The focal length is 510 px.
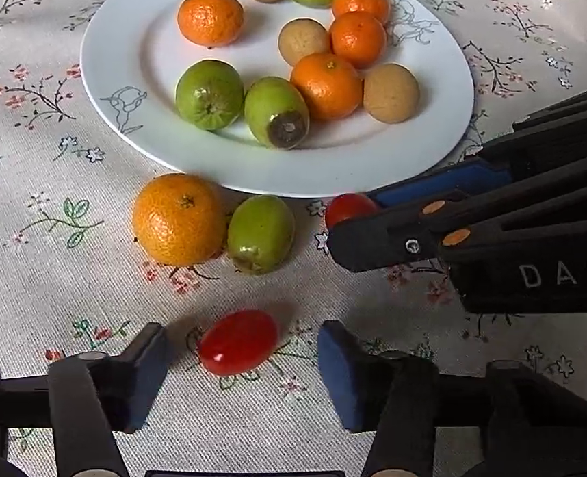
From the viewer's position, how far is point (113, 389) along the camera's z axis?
0.103 metres

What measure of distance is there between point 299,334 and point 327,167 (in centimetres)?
7.1

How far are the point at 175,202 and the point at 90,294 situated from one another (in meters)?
0.048

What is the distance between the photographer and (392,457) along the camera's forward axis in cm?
7.0

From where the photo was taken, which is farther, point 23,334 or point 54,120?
point 54,120

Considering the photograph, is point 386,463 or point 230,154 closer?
point 386,463

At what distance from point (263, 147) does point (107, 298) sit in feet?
0.295

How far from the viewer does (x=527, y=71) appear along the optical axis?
282 mm

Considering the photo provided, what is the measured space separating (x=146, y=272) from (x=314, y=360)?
0.070 m

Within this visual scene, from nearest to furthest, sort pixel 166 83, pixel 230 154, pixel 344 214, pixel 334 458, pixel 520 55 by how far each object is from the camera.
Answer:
pixel 334 458
pixel 344 214
pixel 230 154
pixel 166 83
pixel 520 55

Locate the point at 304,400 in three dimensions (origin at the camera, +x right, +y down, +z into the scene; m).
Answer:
(0.004, 0.054, 0.165)

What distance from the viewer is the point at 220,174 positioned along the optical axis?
0.644ft

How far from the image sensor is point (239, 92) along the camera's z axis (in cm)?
20.8

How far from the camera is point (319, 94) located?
0.711ft

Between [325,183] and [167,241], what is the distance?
67mm

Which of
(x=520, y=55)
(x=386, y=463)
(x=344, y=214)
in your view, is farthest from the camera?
(x=520, y=55)

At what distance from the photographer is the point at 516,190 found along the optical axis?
116 mm

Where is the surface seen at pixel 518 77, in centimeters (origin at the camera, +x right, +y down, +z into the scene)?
(13.8, -9.5, 27.7)

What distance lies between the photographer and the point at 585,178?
0.347 feet

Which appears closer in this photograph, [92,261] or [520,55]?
[92,261]

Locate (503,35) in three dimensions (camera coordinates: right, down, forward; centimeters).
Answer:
(14.5, -13.4, 30.6)

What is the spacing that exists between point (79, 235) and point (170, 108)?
0.072m

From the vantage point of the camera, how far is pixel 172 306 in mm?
179
